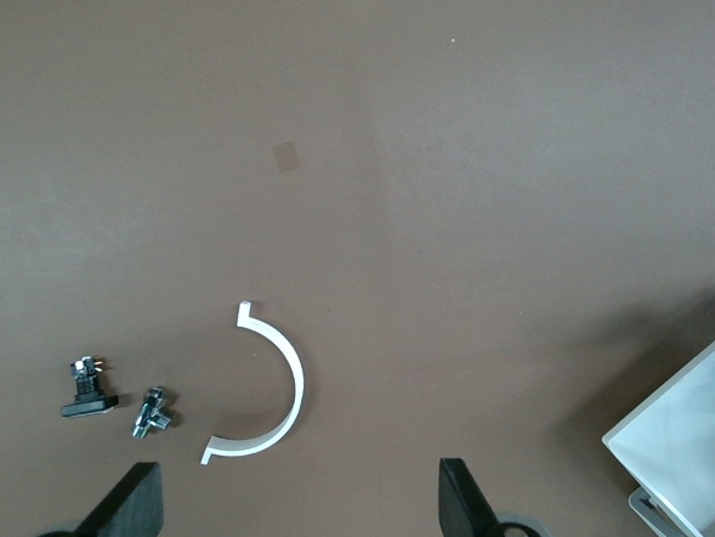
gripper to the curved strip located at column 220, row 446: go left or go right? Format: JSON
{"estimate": "left"}
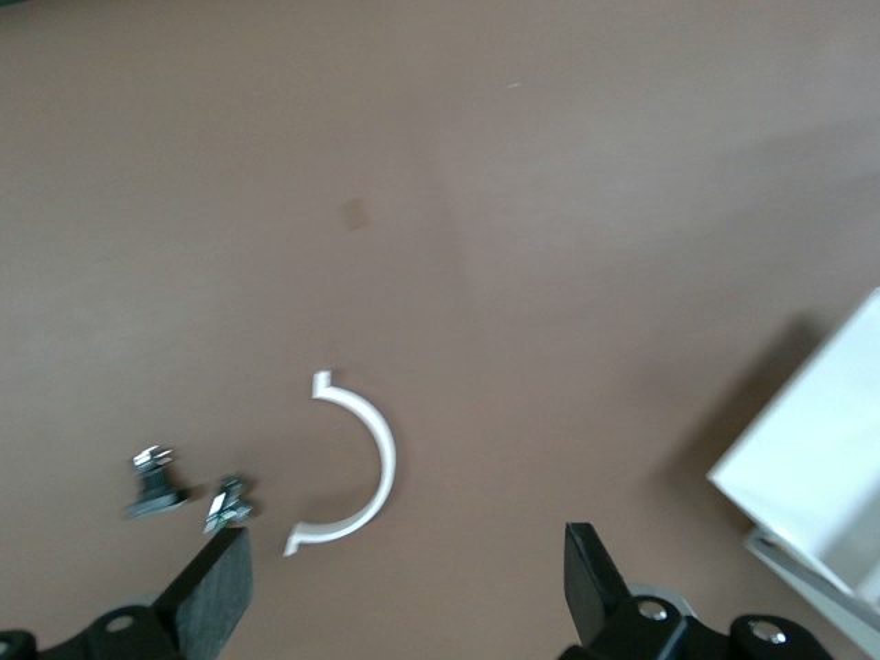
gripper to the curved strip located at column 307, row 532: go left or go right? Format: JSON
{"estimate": "left"}
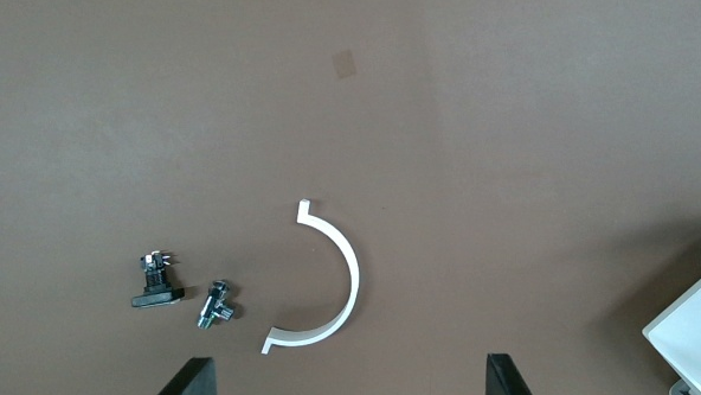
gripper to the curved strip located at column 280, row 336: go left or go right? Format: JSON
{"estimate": "left"}
